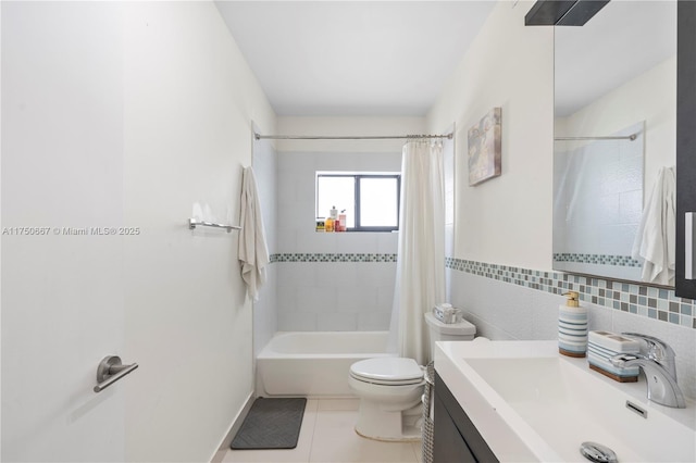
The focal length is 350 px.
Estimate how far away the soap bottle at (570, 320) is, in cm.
109.6
